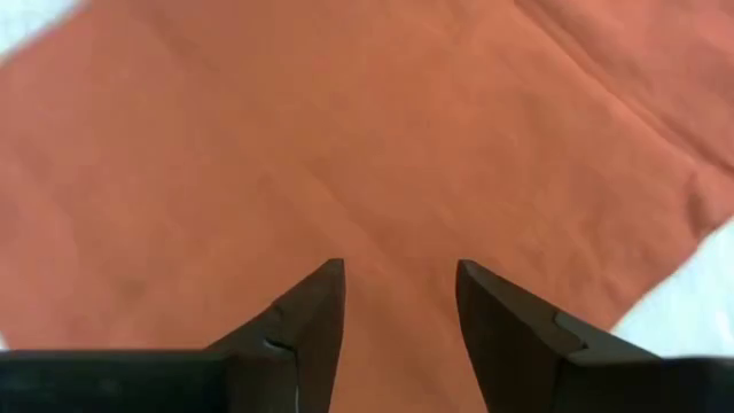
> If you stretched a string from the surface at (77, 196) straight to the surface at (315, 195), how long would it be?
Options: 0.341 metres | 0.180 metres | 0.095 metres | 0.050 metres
0.095 metres
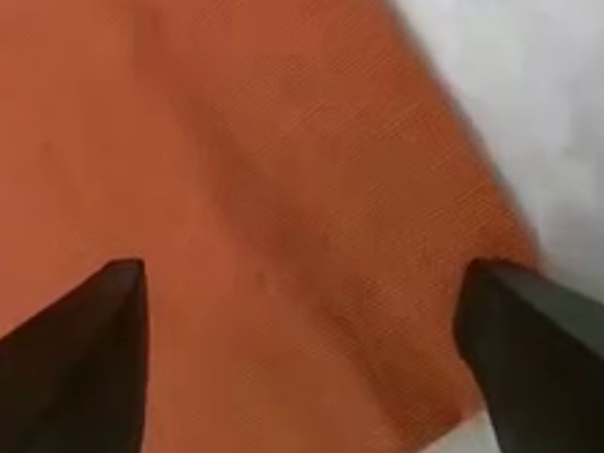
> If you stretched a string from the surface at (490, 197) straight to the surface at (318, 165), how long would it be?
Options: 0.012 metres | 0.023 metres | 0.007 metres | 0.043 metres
0.023 metres
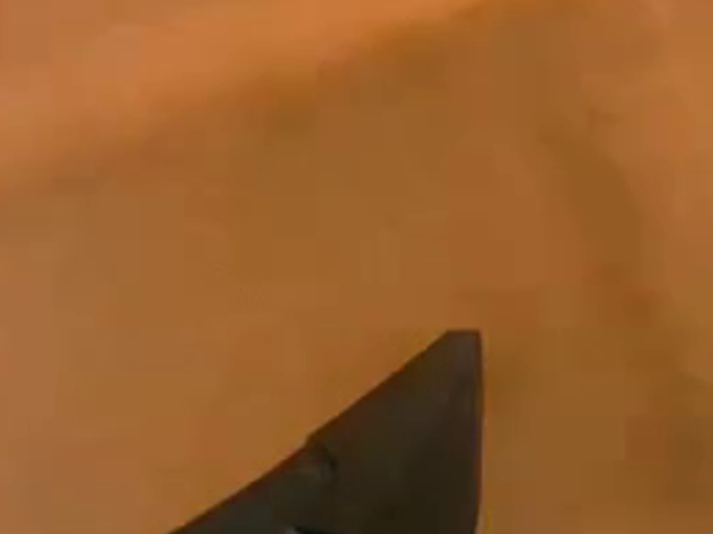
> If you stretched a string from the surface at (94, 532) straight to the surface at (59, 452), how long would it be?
0.011 metres
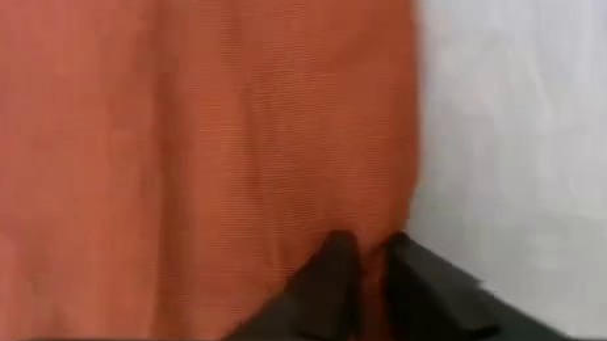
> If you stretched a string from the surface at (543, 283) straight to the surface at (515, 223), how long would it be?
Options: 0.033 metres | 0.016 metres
0.016 metres
